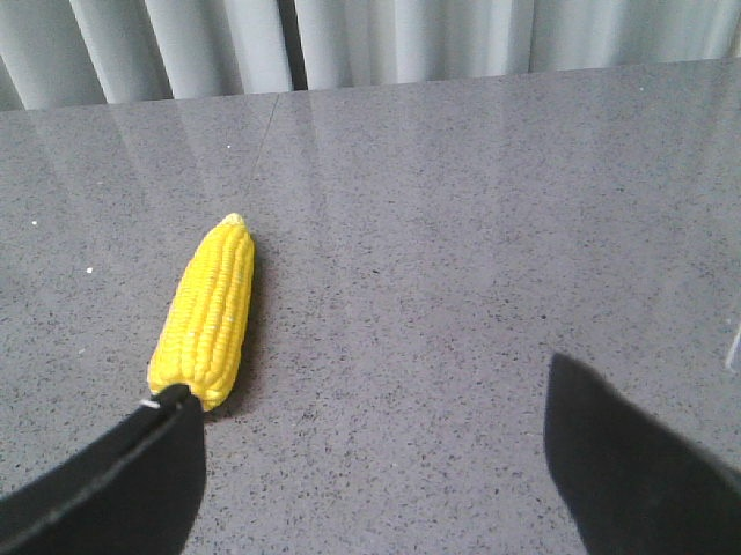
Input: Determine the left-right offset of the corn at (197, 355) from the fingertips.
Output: Left 100mm.
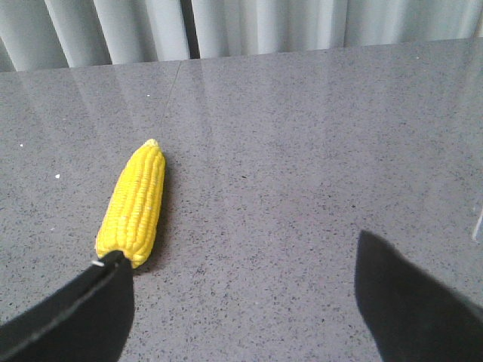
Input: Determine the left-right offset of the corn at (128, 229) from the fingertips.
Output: Left 100mm.
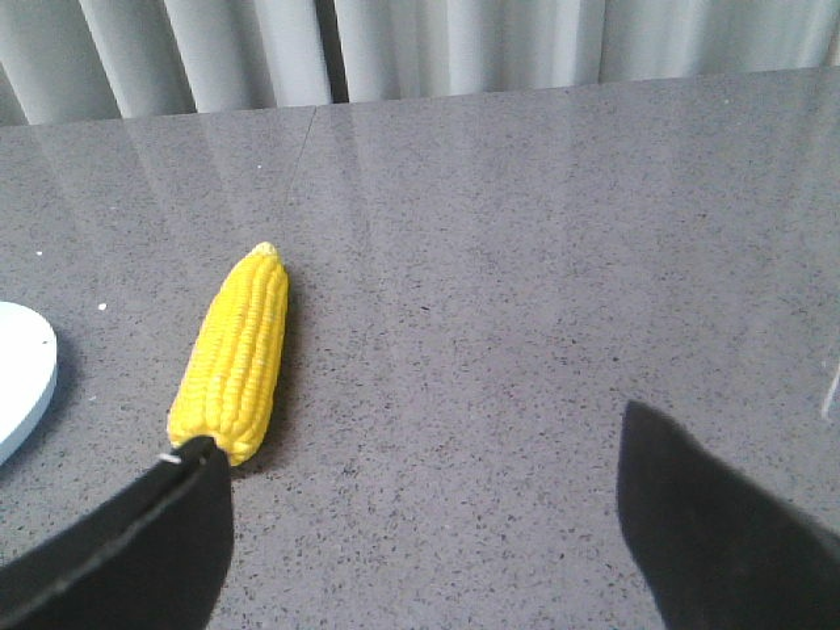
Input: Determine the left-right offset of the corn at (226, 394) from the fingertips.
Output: Left 101mm.
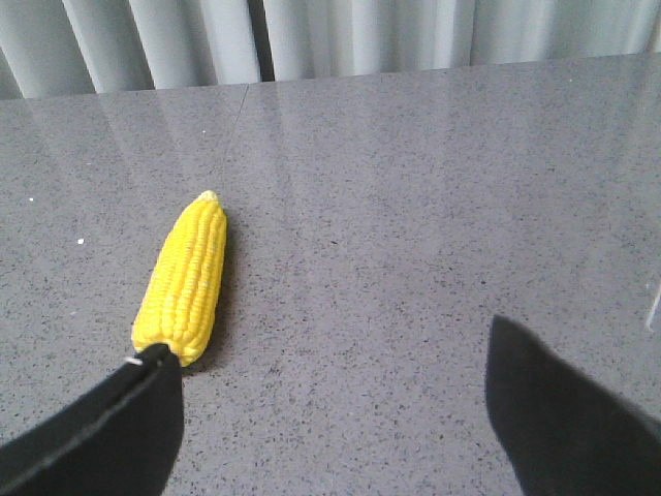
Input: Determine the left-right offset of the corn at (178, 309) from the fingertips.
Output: Left 100mm.
